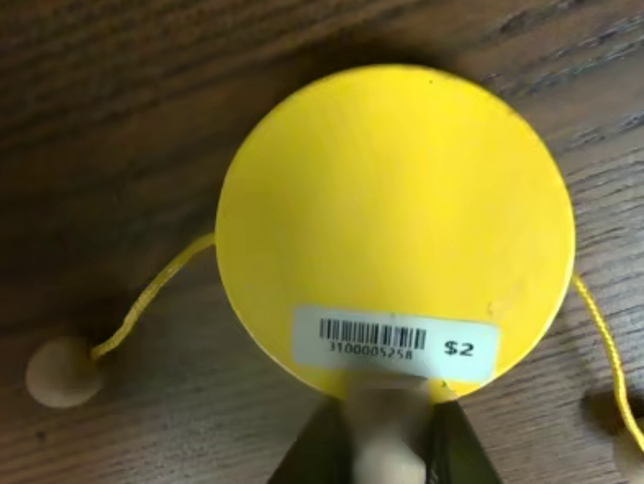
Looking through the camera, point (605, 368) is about 8.9 centimeters away.
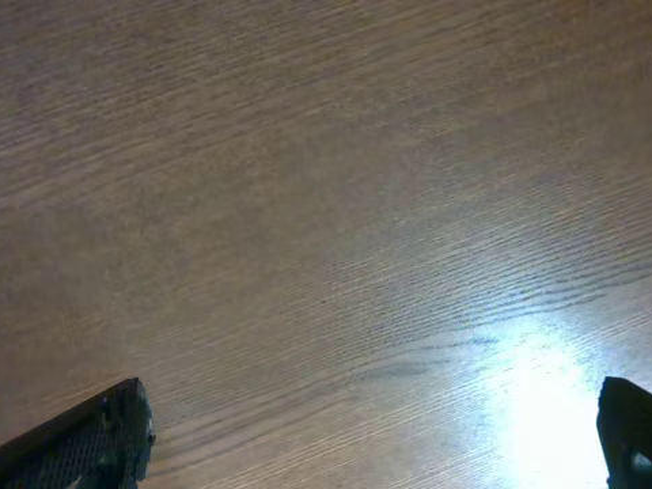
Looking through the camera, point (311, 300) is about 25.9 centimeters away.
